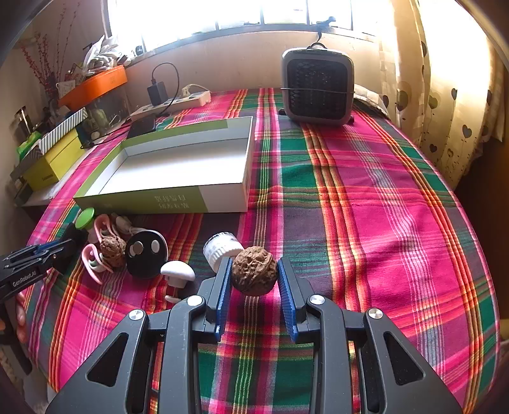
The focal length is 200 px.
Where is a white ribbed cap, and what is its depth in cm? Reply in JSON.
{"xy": [222, 246], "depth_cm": 12.9}
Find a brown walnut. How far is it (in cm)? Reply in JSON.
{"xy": [253, 271], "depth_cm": 10.7}
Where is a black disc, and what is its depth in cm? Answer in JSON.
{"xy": [146, 253], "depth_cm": 14.3}
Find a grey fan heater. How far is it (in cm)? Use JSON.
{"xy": [318, 89], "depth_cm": 24.5}
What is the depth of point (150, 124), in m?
0.382
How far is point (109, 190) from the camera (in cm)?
23.7
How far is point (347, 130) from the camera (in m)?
0.280
